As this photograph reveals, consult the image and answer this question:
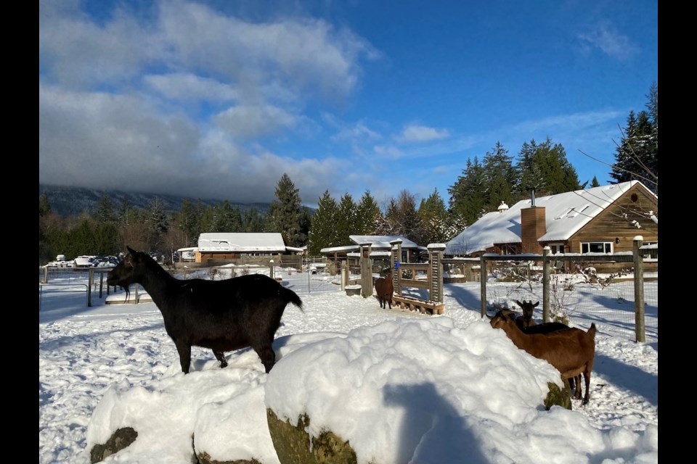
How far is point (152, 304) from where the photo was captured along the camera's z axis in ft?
56.7

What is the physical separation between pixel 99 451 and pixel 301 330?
716 centimetres

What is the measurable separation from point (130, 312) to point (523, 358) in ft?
46.9

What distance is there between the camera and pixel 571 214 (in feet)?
102

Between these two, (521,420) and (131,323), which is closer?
(521,420)

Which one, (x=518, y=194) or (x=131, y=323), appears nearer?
(x=131, y=323)

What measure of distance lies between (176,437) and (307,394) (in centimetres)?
192

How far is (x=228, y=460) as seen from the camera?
3961mm

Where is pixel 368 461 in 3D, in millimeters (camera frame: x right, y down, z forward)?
(134, 1538, 2900)

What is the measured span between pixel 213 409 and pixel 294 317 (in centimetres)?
965

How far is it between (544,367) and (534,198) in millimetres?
31755

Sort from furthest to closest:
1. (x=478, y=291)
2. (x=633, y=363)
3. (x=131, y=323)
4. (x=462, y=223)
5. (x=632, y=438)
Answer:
1. (x=462, y=223)
2. (x=478, y=291)
3. (x=131, y=323)
4. (x=633, y=363)
5. (x=632, y=438)

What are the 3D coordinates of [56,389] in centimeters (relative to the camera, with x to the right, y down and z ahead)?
(-439, 238, 652)

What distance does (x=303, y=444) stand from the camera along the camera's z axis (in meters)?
3.38

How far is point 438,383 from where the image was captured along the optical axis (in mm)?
3236

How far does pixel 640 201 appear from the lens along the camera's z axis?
28.5m

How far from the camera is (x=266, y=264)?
121 ft

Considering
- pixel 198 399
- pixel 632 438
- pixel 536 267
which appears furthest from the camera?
pixel 536 267

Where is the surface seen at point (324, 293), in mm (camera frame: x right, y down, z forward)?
(-1137, 2903, 20266)

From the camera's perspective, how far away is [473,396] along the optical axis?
10.1 ft

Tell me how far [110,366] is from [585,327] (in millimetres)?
9960

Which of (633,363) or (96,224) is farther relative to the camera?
(96,224)

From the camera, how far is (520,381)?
3.45m
